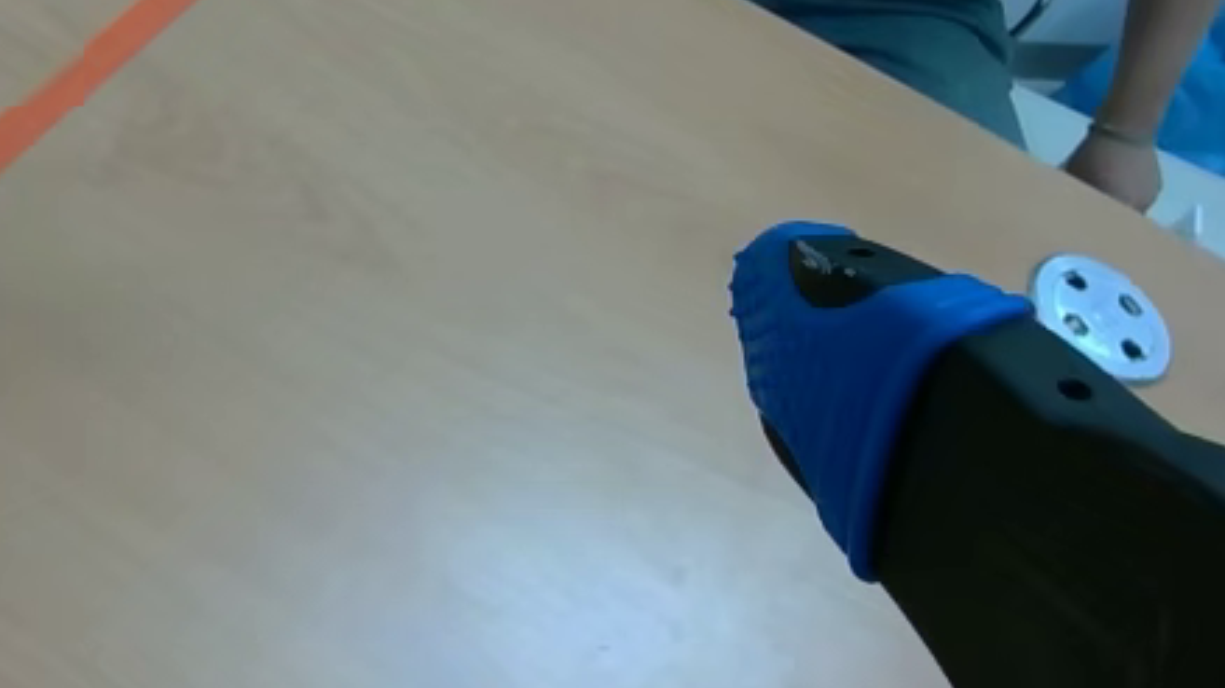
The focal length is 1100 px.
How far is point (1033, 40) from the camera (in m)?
1.623
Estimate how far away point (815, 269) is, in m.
0.111
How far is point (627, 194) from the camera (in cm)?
52.9
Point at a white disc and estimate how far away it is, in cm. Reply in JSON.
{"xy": [1086, 297], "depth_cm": 57.6}
